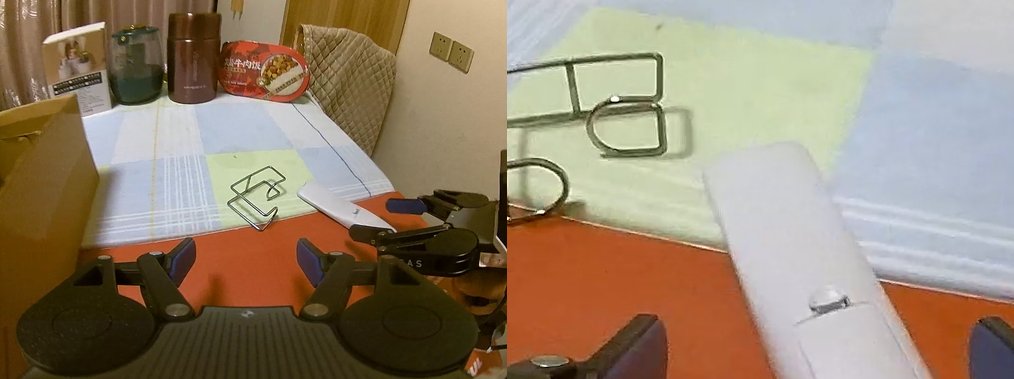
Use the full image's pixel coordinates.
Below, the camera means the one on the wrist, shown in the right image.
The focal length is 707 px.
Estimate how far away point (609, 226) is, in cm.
23.4
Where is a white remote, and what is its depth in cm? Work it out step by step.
Location: (842, 360)
Edge pixels: (772, 369), (895, 311)
Size in pixels = √((895 − 772)² + (369 − 311)²) = 136 px
True size ≈ 3.7 cm
Distance from the camera = focal length × true size / size in pixels = 707 × 3.7 / 136 = 19.2 cm
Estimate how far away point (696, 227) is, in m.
0.235
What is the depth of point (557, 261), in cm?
22.1
